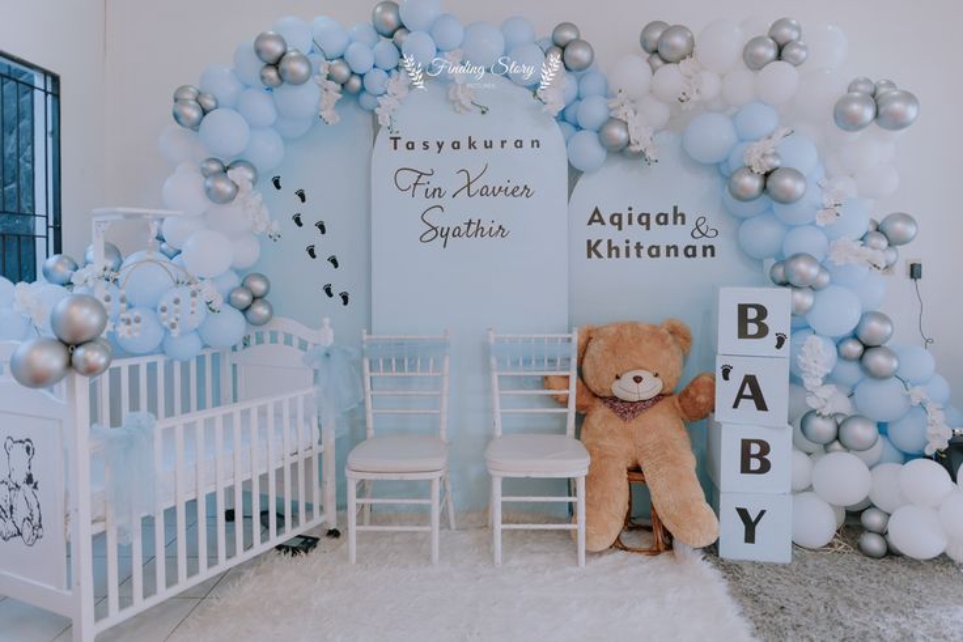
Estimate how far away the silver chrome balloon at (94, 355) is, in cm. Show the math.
Endpoints: (71, 357), (112, 357)
Physical span ≈ 10.8 cm
Span in pixels = 112 − 71 = 41 px
Focal length ≈ 690 px
Distance = focal length × physical span / span in pixels = 690 × 10.8 / 41 = 181.8 cm
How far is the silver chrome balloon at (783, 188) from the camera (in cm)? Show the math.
Endpoints: (765, 186), (806, 186)
Physical span ≈ 15.6 cm
Span in pixels = 806 − 765 = 41 px
Distance = focal length × physical span / span in pixels = 690 × 15.6 / 41 = 262.5 cm
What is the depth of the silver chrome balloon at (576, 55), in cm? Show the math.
Endpoints: (577, 39), (577, 72)
Physical span ≈ 13.6 cm
Span in pixels = 72 − 39 = 33 px
Distance = focal length × physical span / span in pixels = 690 × 13.6 / 33 = 284.4 cm
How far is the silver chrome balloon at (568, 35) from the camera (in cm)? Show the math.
Endpoints: (551, 42), (578, 27)
Physical span ≈ 12.5 cm
Span in pixels = √((578 − 551)² + (42 − 27)²) = 31 px
Distance = focal length × physical span / span in pixels = 690 × 12.5 / 31 = 278.2 cm
